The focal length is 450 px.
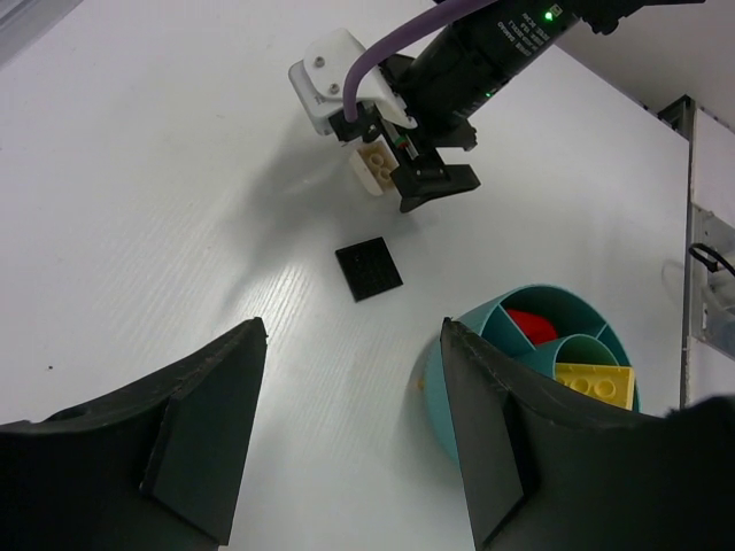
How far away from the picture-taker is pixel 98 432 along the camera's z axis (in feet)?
0.20

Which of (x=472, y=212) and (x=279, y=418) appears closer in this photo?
(x=279, y=418)

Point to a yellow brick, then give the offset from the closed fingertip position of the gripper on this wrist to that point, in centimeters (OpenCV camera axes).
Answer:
(596, 380), offset (16.0, 5.3, 15.6)

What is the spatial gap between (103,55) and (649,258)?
1.994 feet

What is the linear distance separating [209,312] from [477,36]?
0.852ft

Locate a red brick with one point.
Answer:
(531, 327)

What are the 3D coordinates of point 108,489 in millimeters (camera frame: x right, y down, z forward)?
(-37, 30, 63)

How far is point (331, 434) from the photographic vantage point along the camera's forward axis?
1.106 feet

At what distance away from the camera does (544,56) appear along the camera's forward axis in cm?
60.3

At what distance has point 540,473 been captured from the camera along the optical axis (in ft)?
0.21

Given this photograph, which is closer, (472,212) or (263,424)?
(263,424)

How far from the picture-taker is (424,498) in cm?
34.7

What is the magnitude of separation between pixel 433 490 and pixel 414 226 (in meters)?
0.23

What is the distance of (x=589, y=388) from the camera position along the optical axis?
304mm

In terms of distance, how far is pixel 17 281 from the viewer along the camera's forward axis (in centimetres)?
29.4

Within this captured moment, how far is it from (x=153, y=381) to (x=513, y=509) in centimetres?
7.4

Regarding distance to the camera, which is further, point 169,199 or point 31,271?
point 169,199

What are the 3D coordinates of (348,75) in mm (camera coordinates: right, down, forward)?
(-13, -114, 255)

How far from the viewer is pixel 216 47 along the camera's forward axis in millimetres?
412
